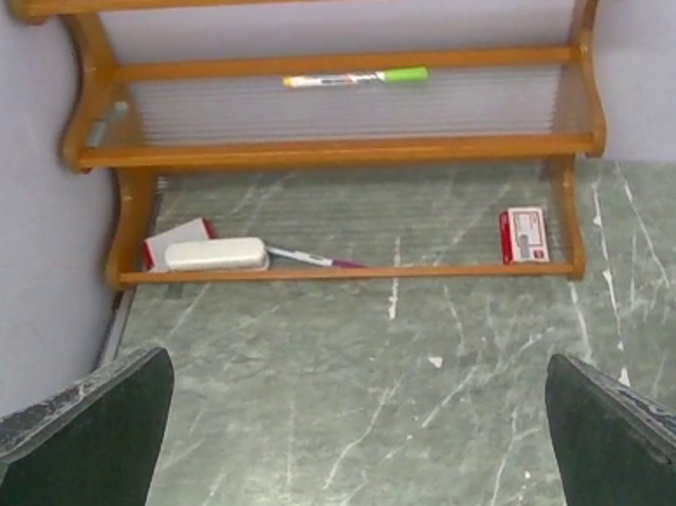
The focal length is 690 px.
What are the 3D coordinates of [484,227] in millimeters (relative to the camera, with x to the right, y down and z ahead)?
(163, -28, 756)

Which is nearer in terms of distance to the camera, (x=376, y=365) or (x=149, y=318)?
(x=376, y=365)

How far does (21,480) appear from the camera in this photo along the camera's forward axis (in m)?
0.08

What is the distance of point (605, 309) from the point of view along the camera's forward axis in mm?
683

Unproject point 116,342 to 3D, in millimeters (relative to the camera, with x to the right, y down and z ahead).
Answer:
(-229, 93, 712)

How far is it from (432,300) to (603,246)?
198 mm

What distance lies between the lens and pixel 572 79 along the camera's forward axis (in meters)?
0.67

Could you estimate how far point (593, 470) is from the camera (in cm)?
11.7

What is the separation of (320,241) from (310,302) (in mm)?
79

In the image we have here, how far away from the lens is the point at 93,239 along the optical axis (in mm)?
722

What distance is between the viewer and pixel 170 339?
27.80 inches

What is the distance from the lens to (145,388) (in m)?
0.13

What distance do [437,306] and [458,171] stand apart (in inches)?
7.36

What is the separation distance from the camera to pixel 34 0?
56.9cm

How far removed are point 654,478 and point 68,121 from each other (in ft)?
2.19

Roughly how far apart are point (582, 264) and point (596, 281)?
0.108 ft

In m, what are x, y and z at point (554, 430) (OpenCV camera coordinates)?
(0.045, 0.037, 0.140)

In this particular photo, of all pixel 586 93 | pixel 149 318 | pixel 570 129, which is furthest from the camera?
pixel 149 318

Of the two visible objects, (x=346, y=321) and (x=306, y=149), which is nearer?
(x=306, y=149)

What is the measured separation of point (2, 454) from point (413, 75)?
0.64 meters

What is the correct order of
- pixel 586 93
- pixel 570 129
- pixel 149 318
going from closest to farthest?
pixel 586 93 < pixel 570 129 < pixel 149 318

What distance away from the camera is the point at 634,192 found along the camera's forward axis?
76.9 centimetres
